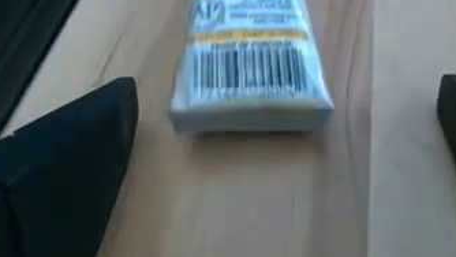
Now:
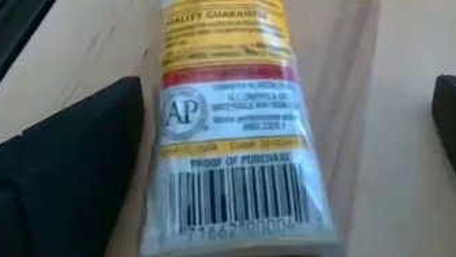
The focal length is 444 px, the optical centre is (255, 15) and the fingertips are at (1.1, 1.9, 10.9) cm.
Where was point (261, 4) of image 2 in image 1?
out of view
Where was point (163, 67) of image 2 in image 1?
out of view
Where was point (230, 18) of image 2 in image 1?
out of view
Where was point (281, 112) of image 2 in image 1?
[286, 12]
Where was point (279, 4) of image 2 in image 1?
out of view
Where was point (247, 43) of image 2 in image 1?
out of view
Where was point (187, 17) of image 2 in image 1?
out of view
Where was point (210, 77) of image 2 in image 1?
out of view
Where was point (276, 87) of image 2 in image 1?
out of view
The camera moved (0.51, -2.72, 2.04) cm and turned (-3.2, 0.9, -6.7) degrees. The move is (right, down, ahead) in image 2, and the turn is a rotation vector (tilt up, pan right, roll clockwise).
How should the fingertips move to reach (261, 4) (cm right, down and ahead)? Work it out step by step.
Match in image 1: out of view, so can't triangulate
Depth by eye ≈ 10.5 cm
Right of the camera = (x - centre x) × depth / focal length = (261 - 255) × 10.5 / 444 = 0.1 cm
Down from the camera = (y - centre y) × depth / focal length = (4 - 15) × 10.5 / 444 = -0.3 cm
Offset = (right, down, depth) - fingertips = (0.1, -0.3, 10.5) - (1.1, 1.9, 10.9) = (-1.0, -2.2, -0.4) cm
Between the fingers? no
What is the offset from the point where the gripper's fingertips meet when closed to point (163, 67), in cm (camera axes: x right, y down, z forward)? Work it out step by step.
Match in image 1: out of view, so can't triangulate
Depth by eye ≈ 9.4 cm
Right of the camera = (x - centre x) × depth / focal length = (163 - 255) × 9.4 / 444 = -1.9 cm
Down from the camera = (y - centre y) × depth / focal length = (67 - 15) × 9.4 / 444 = 1.1 cm
Offset = (right, down, depth) - fingertips = (-1.9, 1.1, 9.4) - (1.1, 1.9, 10.9) = (-3.0, -0.8, -1.5) cm
Between the fingers? maybe
